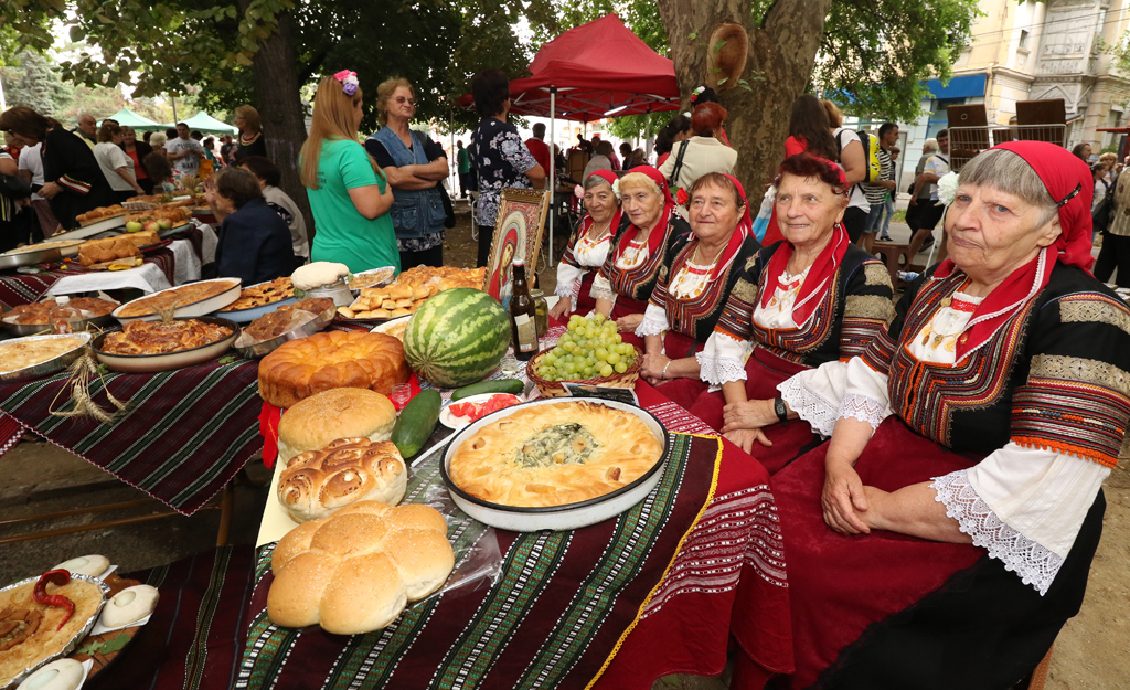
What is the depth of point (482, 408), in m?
1.91
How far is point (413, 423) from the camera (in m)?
1.79
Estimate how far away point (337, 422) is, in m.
1.77
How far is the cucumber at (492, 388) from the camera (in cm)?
211.9
